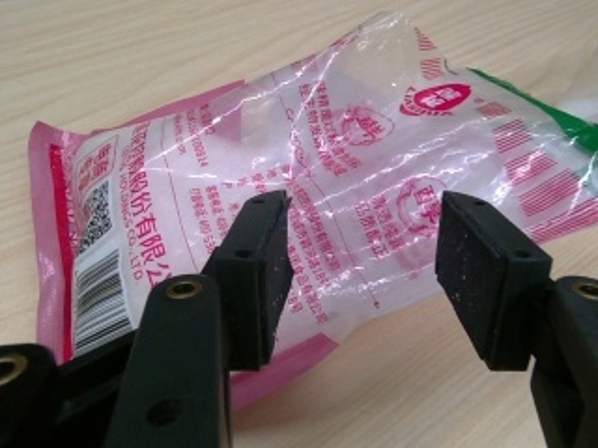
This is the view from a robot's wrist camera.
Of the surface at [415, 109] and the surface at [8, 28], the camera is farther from the surface at [8, 28].
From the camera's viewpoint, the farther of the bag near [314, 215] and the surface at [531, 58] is the surface at [531, 58].
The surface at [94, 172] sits 0.16 meters from the camera.
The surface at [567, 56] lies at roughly 0.27 meters from the camera.
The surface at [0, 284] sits 0.17 meters from the camera.
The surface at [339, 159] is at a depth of 0.14 meters.
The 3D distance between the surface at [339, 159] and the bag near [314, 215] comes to 0.03 meters.
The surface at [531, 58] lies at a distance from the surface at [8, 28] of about 0.34 meters.
